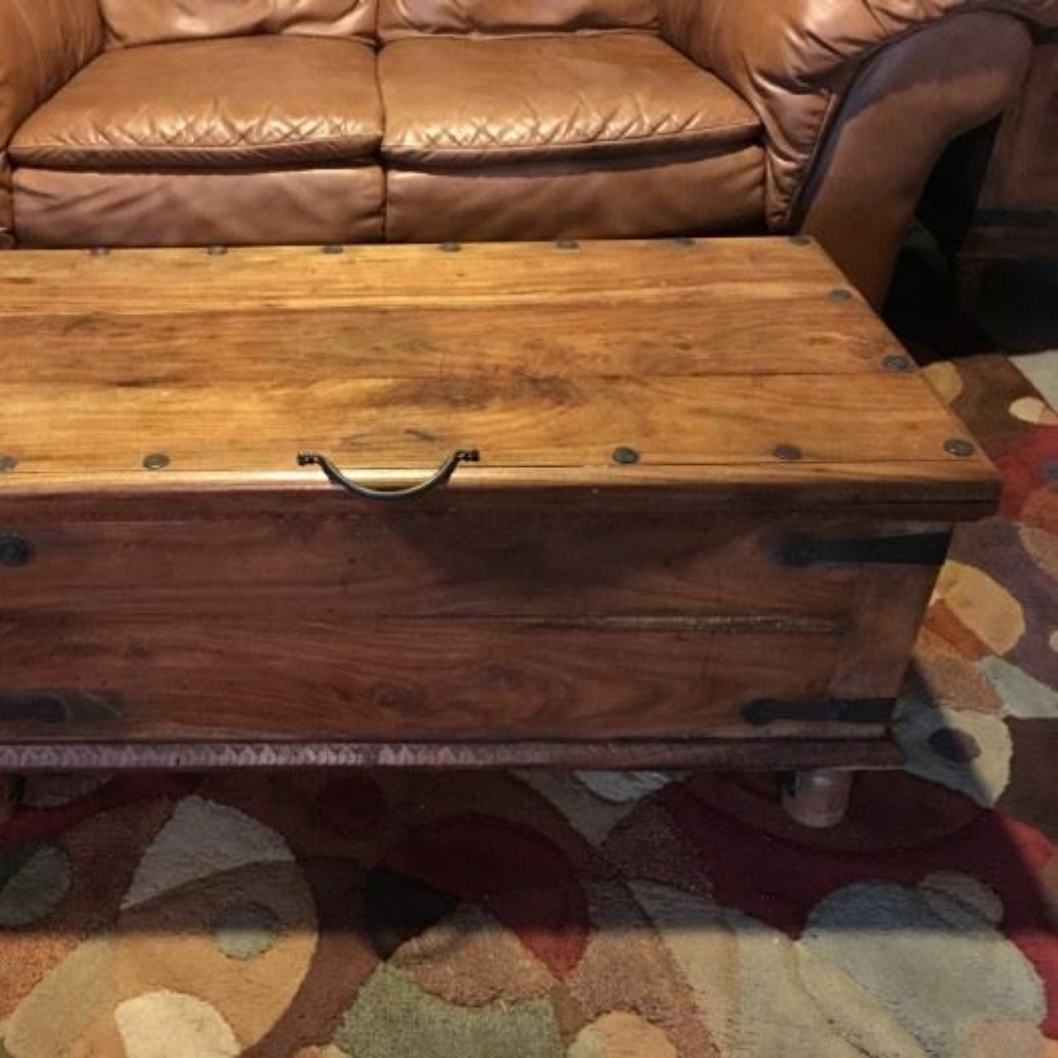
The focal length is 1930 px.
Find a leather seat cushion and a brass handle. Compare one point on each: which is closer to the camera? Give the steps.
Leather seat cushion: pixel (551, 99), depth: about 255.9 cm
Brass handle: pixel (389, 492), depth: about 182.0 cm
Compare the depths: 182.0 < 255.9
Closer to the camera: brass handle
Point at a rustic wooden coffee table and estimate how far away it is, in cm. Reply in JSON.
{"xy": [406, 512], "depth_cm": 186.4}
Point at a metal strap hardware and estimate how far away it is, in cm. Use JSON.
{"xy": [15, 708], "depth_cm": 200.6}
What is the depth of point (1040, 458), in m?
2.698
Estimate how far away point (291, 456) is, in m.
1.858
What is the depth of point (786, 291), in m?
2.142
